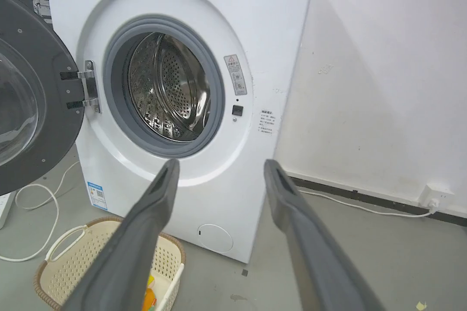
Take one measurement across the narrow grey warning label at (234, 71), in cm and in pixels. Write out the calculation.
Real size ≈ 8.1 cm
Edge pixels: (230, 55), (242, 94)
Size in pixels = √((242 - 230)² + (94 - 55)²) = 41 px
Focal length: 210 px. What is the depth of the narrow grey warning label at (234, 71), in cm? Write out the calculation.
Depth = focal length · real size / size in pixels = 210 · 8.1 / 41 = 41.5 cm
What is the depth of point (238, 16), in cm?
37.4
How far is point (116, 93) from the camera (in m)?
0.584
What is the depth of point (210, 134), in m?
0.511
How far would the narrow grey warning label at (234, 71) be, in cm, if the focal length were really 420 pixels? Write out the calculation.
Depth = focal length · real size / size in pixels = 420 · 8.1 / 41 = 83.0 cm
